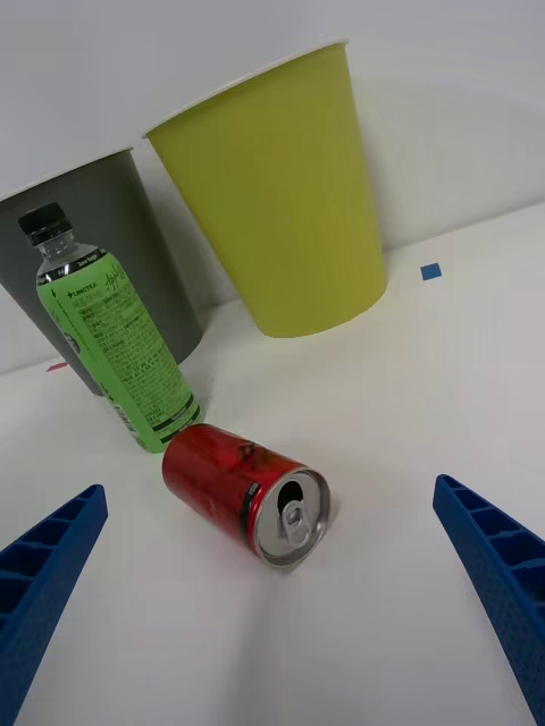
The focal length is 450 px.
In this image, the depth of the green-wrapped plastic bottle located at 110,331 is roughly 326 mm.
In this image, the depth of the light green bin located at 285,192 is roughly 381 mm.
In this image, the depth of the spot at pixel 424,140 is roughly 504 mm.
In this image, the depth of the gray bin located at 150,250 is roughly 485 mm.
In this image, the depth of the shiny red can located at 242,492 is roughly 225 mm.
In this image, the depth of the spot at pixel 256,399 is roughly 394 mm.
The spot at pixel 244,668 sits 201 mm from the camera.
